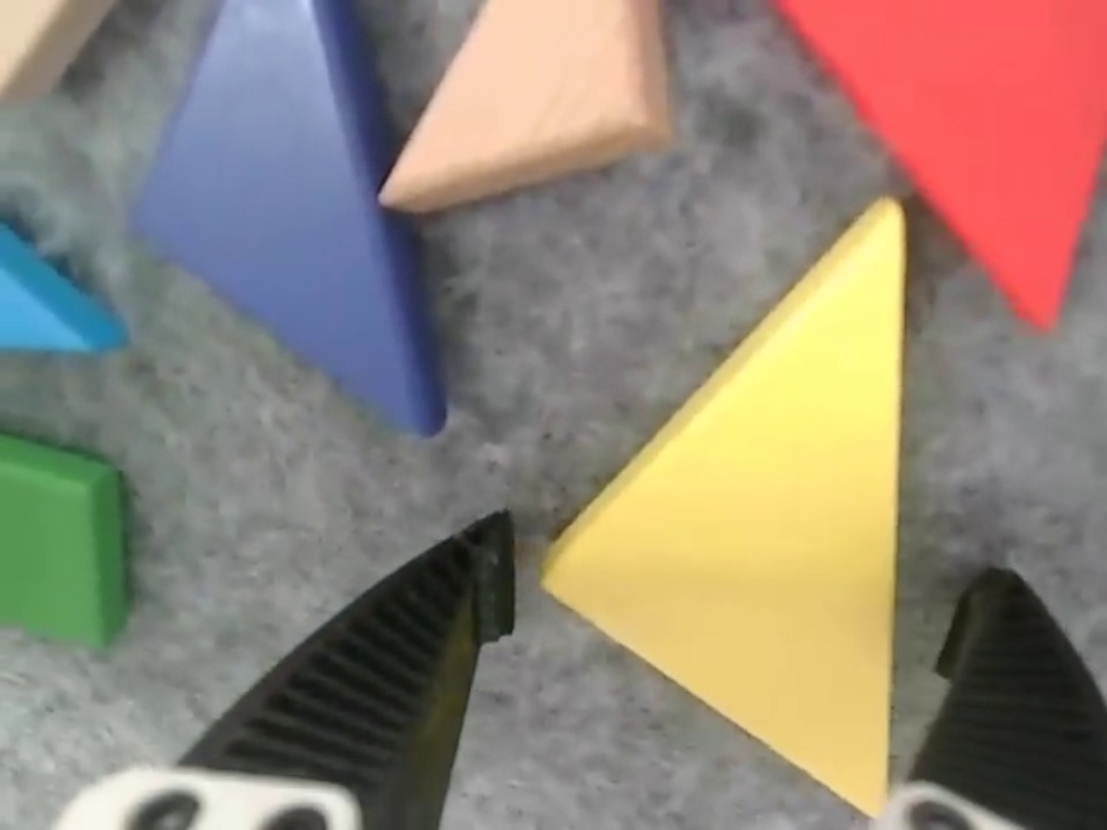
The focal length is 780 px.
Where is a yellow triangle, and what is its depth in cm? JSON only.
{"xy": [777, 504], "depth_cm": 10.7}
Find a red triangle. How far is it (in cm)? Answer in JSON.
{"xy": [969, 123], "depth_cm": 8.6}
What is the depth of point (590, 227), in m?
0.102
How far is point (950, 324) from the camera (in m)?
0.103
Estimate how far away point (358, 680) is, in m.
0.091
